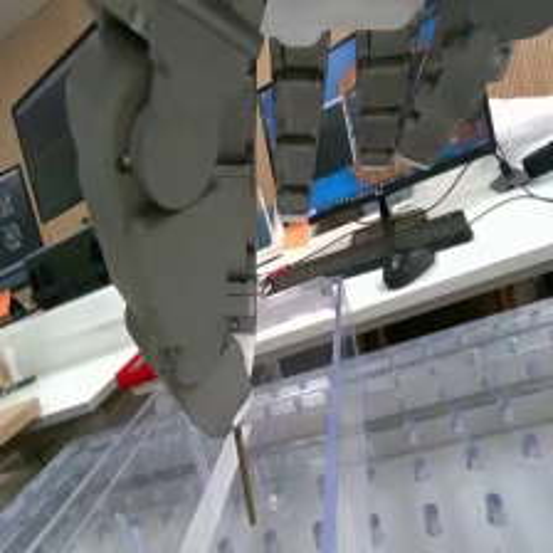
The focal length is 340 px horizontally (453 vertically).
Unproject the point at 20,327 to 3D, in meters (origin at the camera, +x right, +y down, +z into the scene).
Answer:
(-0.818, 0.124, 1.058)

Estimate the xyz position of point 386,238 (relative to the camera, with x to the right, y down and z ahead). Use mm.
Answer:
(250, -66, 797)

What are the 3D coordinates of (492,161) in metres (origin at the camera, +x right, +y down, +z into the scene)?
(0.602, -0.242, 0.951)

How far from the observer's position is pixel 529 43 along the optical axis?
2.011 meters

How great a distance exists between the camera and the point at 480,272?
509 mm

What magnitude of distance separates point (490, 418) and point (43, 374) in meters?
1.286

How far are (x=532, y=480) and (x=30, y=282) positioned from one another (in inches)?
50.73

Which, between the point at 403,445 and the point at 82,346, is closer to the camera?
the point at 403,445

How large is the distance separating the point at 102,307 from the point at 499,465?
1012 mm

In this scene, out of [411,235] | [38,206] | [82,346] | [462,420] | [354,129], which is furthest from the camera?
[38,206]

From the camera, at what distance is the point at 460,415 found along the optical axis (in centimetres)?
18.7

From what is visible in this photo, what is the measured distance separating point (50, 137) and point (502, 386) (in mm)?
1363

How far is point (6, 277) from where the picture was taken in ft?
4.193

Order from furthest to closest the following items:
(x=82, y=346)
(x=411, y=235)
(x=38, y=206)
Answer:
1. (x=38, y=206)
2. (x=82, y=346)
3. (x=411, y=235)

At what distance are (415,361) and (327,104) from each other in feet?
2.509

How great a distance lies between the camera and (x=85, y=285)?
1011mm

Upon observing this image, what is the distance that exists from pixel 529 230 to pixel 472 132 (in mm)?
309

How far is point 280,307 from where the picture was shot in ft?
0.832

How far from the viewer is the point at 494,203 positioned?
30.09 inches

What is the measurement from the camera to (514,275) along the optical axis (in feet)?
1.671

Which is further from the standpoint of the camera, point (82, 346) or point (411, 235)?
point (82, 346)

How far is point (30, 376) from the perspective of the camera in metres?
1.099

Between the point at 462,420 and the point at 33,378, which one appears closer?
the point at 462,420
